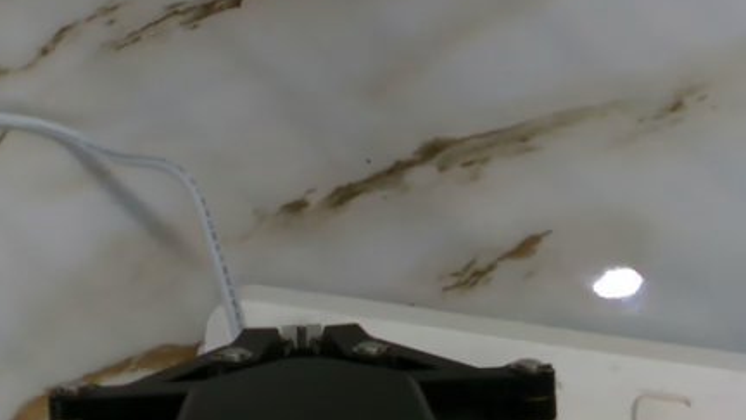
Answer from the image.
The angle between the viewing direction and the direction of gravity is 10 degrees.
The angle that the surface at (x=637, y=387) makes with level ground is 1 degree.
